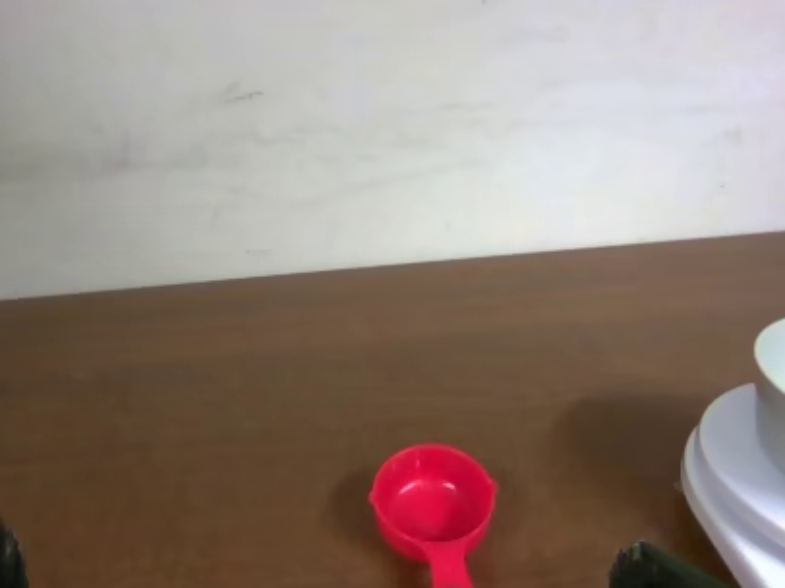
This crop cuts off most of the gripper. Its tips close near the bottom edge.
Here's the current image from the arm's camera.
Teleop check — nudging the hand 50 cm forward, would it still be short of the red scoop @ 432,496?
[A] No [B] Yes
[A] No
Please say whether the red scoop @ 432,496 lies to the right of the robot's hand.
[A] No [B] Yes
[B] Yes
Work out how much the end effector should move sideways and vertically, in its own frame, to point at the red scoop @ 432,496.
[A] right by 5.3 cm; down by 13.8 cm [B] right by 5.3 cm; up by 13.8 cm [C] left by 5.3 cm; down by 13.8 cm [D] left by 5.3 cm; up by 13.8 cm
[A] right by 5.3 cm; down by 13.8 cm
